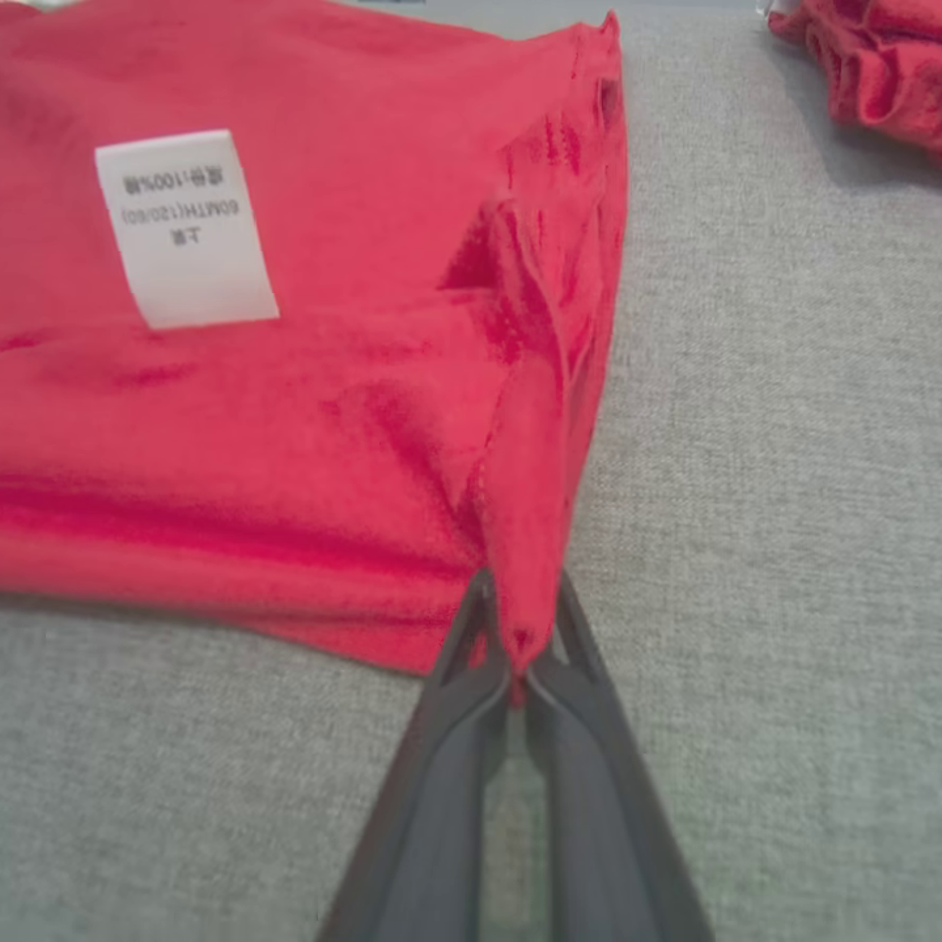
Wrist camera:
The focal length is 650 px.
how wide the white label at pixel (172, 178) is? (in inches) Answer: Around 0.9in across.
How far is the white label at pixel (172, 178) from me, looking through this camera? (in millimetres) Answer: About 106mm.
